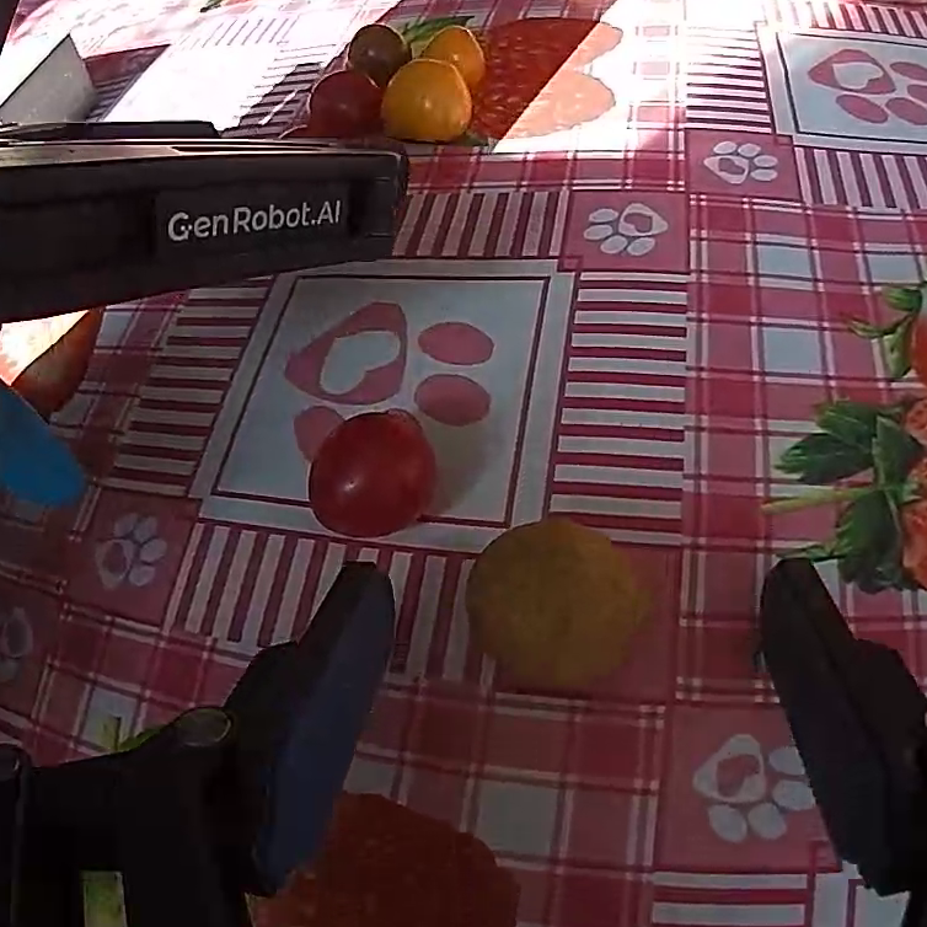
Question: If the arm picks up objects in order from the right of the image to the left, which does it grab first, the red tomato at pixel (370, 481) or the yellowish fruit at pixel (555, 598)?
Answer: the yellowish fruit

Question: If this image had been mistakenly mirrored left-to-right, on which side of the red tomato at pixel (370, 481) would the yellowish fruit at pixel (555, 598) appear, left or right?
Answer: left

